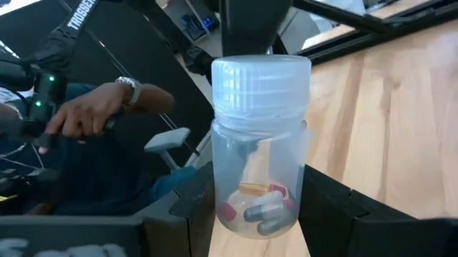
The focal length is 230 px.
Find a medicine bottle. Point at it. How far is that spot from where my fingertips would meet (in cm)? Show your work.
Where the fingertips would meet: pixel (252, 169), depth: about 10.9 cm
Medicine bottle: pixel (261, 82), depth: about 6.1 cm
Ahead = object depth - fingertip depth = 6.1 - 10.9 = -4.8 cm
Right of the fingertips: about -0.2 cm
Down from the fingertips: about -3.1 cm
Distance = sqrt(ahead^2 + right^2 + down^2) = sqrt((-4.8)^2 + (-0.2)^2 + (-3.1)^2) = 5.7 cm
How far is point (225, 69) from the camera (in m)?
0.063
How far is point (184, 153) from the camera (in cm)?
226.4
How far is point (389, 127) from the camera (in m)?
0.302
